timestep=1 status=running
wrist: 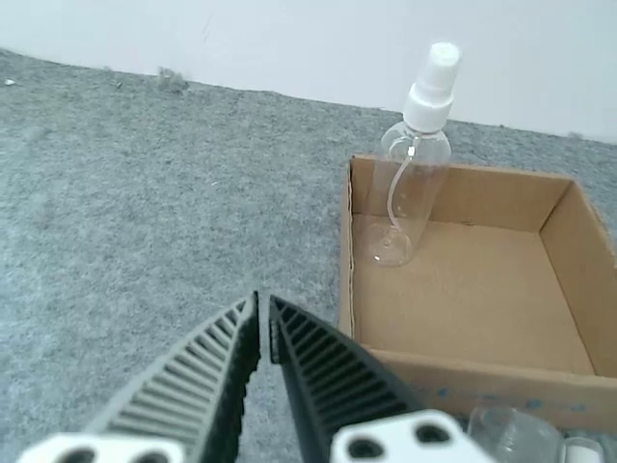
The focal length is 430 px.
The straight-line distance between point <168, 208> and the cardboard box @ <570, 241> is 11 inches.
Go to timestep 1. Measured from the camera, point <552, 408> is 8 inches away.
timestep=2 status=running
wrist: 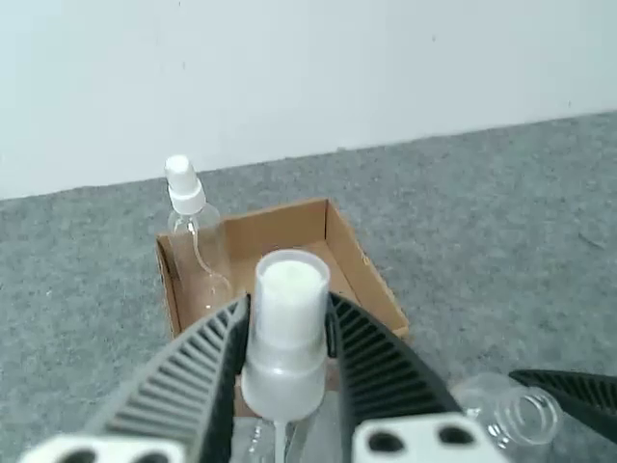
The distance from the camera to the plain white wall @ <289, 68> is 18 inches.
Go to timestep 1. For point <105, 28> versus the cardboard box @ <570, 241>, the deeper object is point <105, 28>.
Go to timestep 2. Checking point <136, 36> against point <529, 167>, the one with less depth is point <136, 36>.
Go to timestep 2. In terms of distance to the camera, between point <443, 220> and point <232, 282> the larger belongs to point <443, 220>.
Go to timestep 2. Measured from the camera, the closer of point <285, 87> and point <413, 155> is point <285, 87>.
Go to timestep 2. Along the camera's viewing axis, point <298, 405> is 5 inches out.
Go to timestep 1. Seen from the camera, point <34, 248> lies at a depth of 12 inches.
